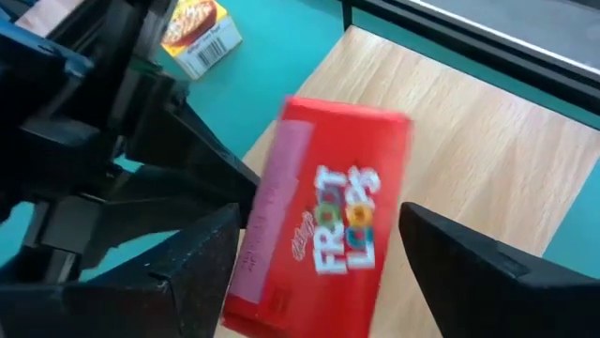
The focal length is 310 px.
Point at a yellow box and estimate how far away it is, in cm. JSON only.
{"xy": [201, 38], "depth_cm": 29.4}
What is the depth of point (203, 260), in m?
0.07
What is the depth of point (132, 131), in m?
0.10
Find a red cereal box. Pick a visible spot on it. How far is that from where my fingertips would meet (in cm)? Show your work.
Where the fingertips would meet: pixel (328, 220), depth ≈ 10.9 cm
Red cereal box: pixel (305, 286), depth ≈ 8.4 cm
Forward = object depth - fingertip depth = 8.4 - 10.9 = -2.5 cm
Right of the fingertips ≈ -0.9 cm
Down from the fingertips ≈ 1.4 cm
Distance = √(forward² + right² + down²) = √((-2.5)² + (-0.9)² + 1.4²) = 3.0 cm
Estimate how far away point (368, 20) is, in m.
0.31
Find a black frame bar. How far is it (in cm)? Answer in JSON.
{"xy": [565, 80], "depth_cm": 23.7}
